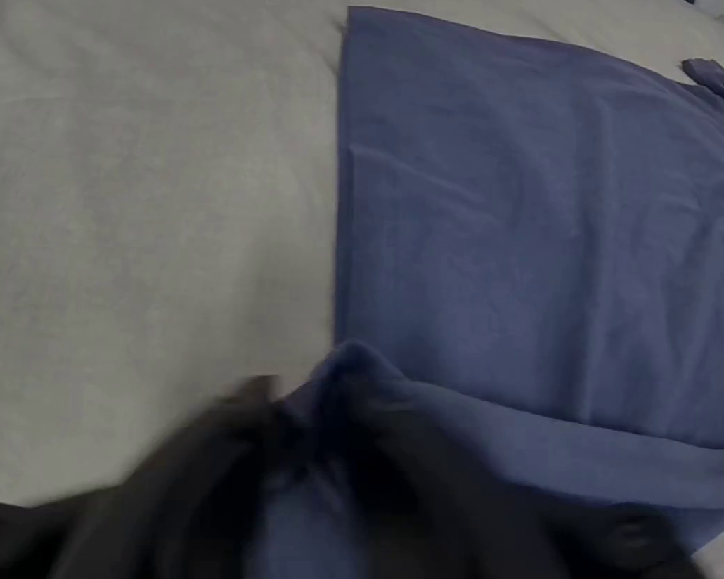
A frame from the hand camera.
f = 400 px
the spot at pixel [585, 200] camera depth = 20.5 cm
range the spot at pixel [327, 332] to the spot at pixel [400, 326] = 2.9 cm
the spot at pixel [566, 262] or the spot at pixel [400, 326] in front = The spot at pixel [400, 326]
